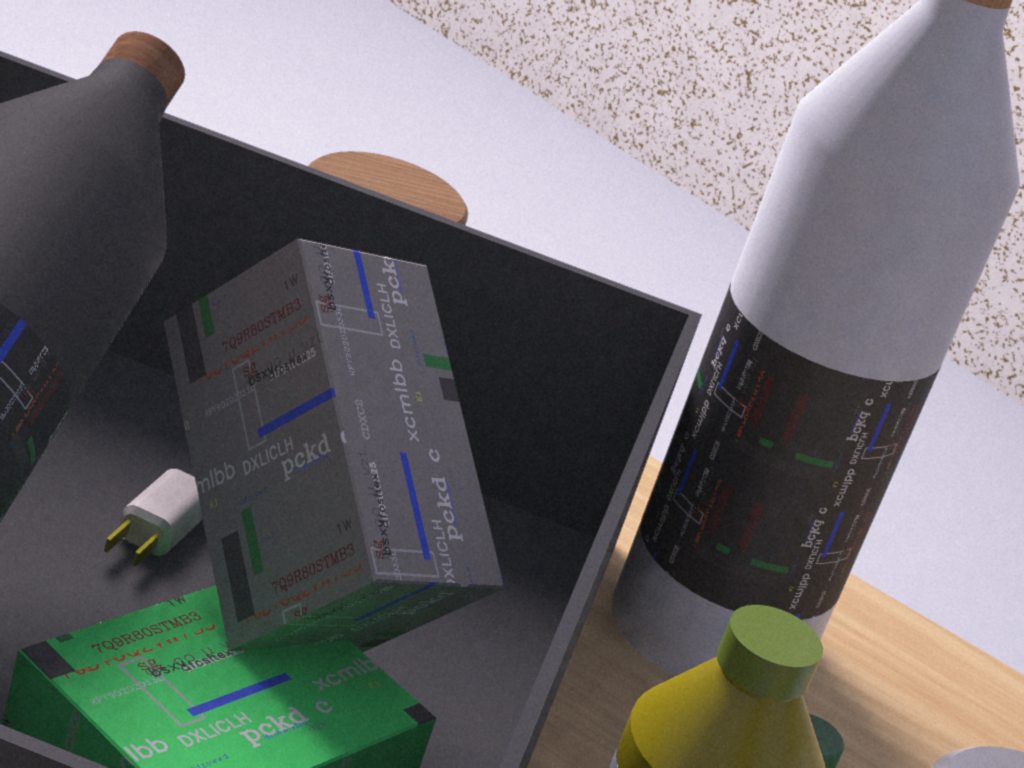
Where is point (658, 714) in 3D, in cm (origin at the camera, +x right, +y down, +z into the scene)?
(4.5, 10.3, 69.0)

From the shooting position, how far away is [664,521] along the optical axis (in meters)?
0.90

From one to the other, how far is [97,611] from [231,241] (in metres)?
0.20

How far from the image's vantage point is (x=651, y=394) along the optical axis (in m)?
0.94

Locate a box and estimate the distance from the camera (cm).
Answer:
(330, 451), 74.2 cm

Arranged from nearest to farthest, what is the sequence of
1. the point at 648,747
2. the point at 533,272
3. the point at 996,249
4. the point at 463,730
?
the point at 648,747
the point at 463,730
the point at 533,272
the point at 996,249

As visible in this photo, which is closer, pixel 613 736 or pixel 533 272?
pixel 613 736

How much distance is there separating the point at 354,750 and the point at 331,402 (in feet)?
0.38

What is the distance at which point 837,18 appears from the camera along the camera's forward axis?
11.216 ft

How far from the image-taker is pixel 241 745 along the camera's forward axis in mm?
724

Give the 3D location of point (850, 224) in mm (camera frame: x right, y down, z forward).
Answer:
(123, -58, 809)

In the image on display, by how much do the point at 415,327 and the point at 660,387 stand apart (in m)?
0.12

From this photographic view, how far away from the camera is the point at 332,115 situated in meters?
3.53

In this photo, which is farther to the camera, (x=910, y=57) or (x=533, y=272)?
(x=533, y=272)

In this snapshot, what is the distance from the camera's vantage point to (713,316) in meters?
3.30

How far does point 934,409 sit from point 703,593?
2.41 m

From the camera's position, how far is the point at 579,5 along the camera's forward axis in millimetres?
3749

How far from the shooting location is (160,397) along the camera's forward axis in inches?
38.31
